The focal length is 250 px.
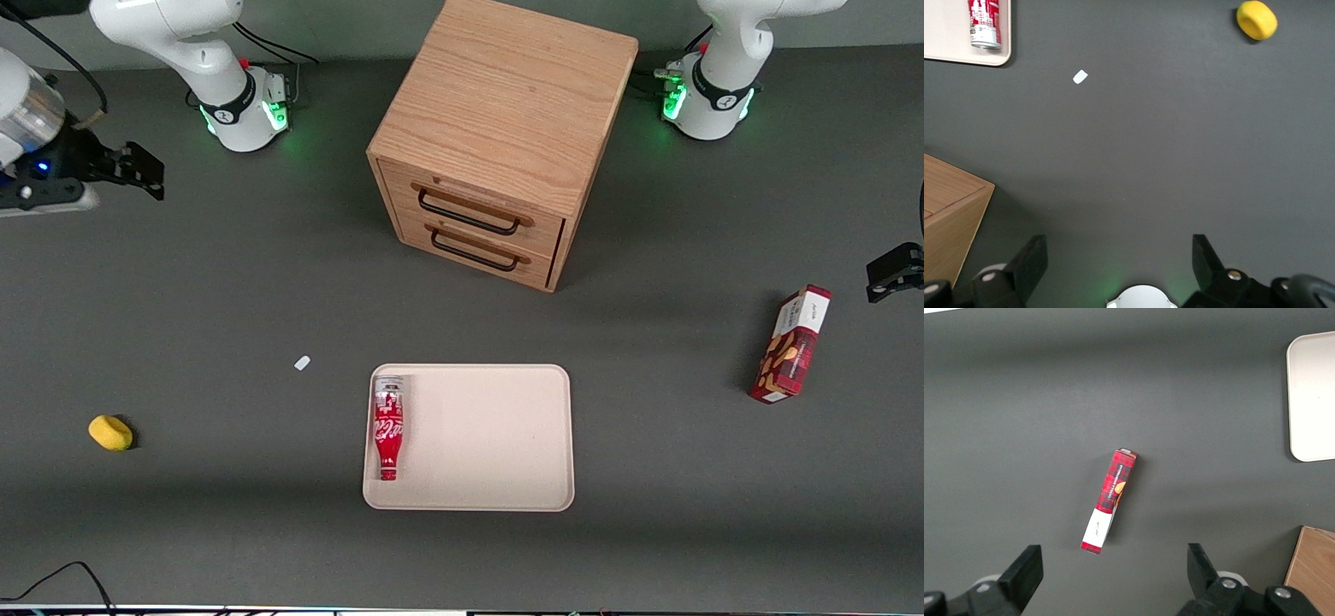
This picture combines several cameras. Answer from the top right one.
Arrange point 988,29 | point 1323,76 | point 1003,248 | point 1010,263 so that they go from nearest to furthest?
point 1010,263
point 988,29
point 1323,76
point 1003,248

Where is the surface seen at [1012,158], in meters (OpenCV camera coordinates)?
(-0.272, 0.009, 0.558)

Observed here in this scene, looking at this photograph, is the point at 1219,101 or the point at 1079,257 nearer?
the point at 1219,101

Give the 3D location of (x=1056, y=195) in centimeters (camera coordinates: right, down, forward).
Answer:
(-17.5, 9.7, 57.7)

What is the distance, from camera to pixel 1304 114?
21.91 inches

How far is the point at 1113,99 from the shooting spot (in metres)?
0.540

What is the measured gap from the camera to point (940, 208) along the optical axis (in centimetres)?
41.9

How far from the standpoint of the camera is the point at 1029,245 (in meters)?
0.125

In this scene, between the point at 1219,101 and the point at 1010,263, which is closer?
the point at 1010,263

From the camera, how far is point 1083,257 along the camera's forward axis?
1.996 feet

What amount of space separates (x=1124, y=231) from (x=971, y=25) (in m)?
0.539

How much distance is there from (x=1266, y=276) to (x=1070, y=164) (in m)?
0.574

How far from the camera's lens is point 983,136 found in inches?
21.54

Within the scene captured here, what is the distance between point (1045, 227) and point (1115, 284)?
0.756 ft

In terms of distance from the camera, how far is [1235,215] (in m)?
0.598

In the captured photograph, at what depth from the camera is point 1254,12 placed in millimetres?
451

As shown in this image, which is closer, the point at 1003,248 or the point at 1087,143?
the point at 1087,143

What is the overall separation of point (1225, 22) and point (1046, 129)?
0.446 m

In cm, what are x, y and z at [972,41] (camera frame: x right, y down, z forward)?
(-31.6, -22.3, 48.2)

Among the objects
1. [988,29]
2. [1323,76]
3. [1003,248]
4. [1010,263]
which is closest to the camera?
[1010,263]

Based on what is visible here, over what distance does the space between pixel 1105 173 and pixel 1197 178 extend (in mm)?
216

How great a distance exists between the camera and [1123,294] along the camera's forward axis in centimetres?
61.8

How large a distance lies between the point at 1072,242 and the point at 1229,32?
59.5 centimetres
